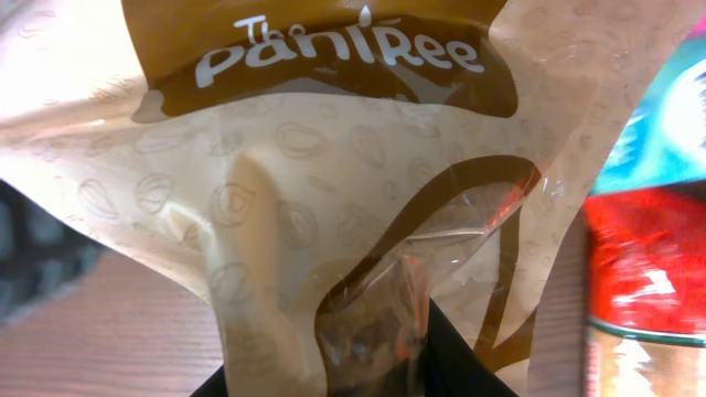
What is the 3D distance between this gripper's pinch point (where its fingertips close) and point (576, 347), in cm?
16.6

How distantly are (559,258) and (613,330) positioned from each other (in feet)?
0.130

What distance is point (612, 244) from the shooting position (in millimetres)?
166

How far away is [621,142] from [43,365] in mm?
366

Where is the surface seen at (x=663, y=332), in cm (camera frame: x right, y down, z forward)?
(14.0, 6.0, 15.8)

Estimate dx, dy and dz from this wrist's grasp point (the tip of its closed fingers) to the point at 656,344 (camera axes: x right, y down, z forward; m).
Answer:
(0.139, 0.032, 0.065)

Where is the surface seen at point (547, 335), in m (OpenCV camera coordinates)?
(0.109, 0.076, 0.195)

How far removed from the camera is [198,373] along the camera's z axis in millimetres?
232

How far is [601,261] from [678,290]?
2.9cm

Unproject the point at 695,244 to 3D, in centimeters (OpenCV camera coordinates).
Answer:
(14.7, 2.0, 15.1)

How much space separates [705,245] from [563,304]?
66mm

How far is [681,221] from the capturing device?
15.7cm

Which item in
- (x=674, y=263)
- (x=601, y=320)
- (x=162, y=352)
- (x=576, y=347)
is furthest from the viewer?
(x=162, y=352)

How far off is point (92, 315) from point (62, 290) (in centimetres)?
2.7

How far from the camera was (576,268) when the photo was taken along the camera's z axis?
0.619 feet

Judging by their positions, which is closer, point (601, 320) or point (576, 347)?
point (601, 320)

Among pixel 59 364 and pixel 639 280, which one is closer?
pixel 639 280

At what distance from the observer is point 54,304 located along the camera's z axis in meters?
0.243

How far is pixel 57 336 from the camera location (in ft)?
0.806

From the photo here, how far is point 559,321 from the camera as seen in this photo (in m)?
0.193

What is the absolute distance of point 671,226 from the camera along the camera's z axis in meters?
0.157

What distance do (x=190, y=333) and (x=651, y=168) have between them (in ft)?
0.838

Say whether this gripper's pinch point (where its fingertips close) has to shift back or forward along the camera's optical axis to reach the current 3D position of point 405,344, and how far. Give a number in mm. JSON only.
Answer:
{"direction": "back", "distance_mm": 24}

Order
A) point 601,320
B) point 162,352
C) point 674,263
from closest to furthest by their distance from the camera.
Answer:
point 674,263 → point 601,320 → point 162,352

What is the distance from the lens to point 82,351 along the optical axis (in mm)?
244

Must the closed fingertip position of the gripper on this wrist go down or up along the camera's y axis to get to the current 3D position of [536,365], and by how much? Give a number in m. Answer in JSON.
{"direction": "down", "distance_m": 0.059}

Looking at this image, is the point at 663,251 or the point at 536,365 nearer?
the point at 663,251
